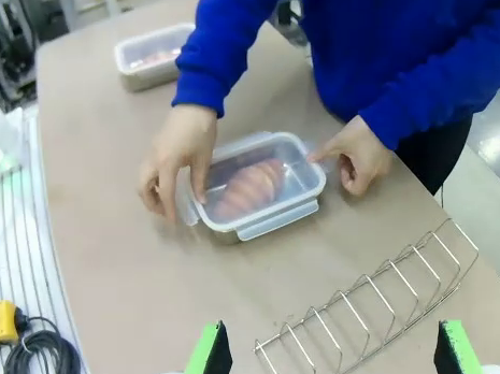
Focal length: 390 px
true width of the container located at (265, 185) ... 18.7 centimetres
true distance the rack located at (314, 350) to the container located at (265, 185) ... 24.9 centimetres
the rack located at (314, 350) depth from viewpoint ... 47.6 centimetres
